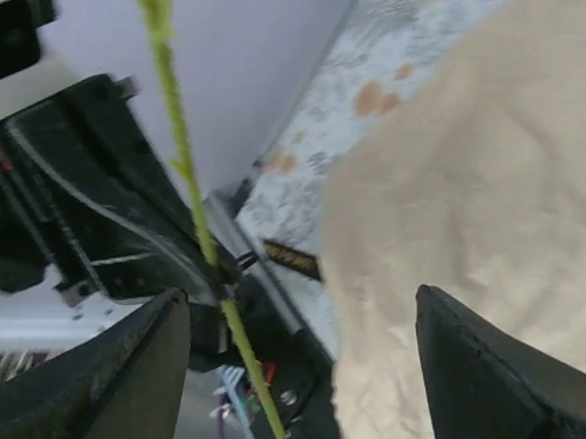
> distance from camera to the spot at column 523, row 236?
about 17.5 inches
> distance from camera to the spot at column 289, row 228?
about 27.8 inches
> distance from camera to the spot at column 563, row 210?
about 16.8 inches
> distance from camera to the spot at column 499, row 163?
about 19.0 inches
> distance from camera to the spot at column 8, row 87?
about 11.0 inches
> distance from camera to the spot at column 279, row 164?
about 30.3 inches
